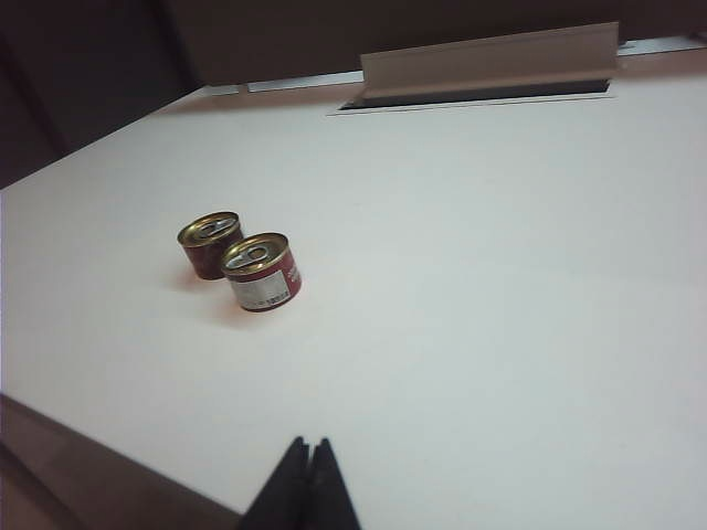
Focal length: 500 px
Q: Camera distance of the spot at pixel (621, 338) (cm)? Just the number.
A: 27.9
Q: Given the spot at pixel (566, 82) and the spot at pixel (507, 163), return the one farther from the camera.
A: spot at pixel (566, 82)
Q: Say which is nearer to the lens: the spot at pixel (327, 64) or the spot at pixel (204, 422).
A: spot at pixel (204, 422)
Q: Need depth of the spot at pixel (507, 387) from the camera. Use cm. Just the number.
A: 27.0
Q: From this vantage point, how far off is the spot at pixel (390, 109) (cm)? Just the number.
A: 72.8
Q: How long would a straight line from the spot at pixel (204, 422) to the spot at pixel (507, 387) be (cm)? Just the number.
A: 17.6
